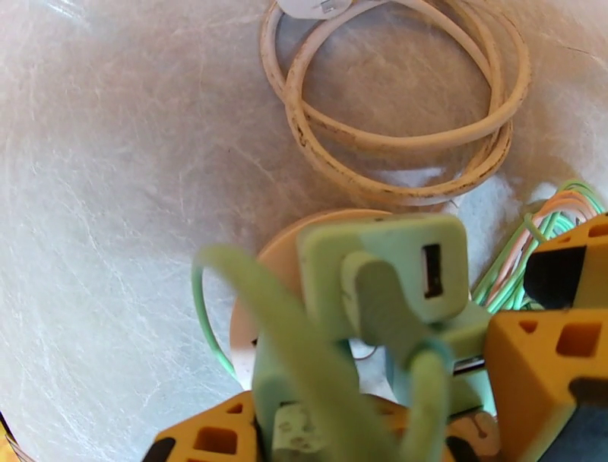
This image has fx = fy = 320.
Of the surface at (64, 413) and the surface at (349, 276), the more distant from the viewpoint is the surface at (64, 413).
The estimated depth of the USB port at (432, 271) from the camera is 7 cm.
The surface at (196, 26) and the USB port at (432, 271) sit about 16 cm from each other.
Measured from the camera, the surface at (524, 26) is 12 cm away.
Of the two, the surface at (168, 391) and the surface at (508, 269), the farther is the surface at (168, 391).
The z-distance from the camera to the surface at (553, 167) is 13 cm.
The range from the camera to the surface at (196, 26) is 13 cm.
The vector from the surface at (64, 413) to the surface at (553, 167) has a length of 40 cm.
